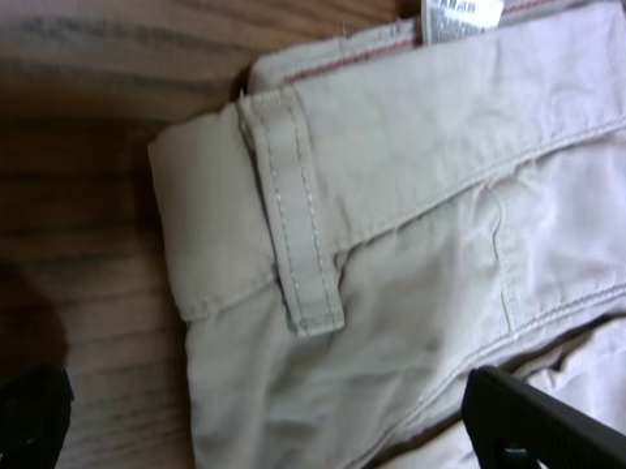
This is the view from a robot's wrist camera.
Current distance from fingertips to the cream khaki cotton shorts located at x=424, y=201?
Around 5.9cm, I'd say.
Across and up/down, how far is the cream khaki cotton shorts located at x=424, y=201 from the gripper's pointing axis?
It's 3.9cm to the right and 3.5cm up in the gripper's frame.
